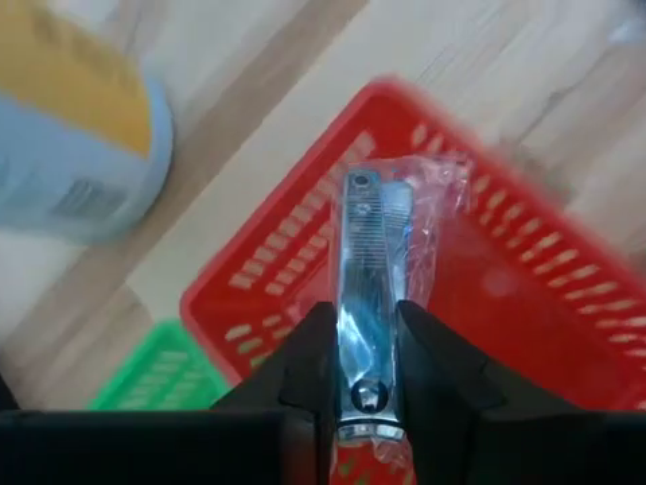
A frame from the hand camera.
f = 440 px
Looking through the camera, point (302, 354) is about 7 cm away.
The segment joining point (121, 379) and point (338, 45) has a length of 18 cm.
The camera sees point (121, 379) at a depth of 17 cm.
